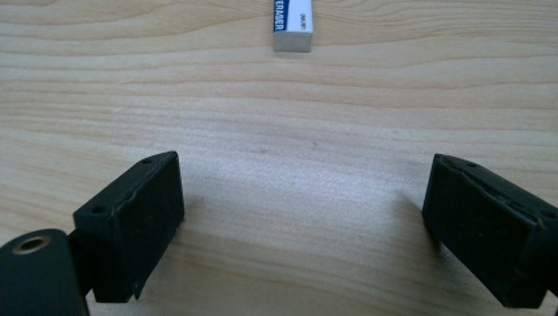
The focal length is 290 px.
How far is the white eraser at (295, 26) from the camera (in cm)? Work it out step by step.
Actual size: about 1.7 cm
Edges: (274, 26), (312, 26)
Size in pixels = 312 - 274 = 38 px
Depth = focal length * actual size / size in pixels = 290 * 1.7 / 38 = 13.0 cm
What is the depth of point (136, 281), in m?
0.064
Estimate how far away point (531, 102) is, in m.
0.121
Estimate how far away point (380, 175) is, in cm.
10.5
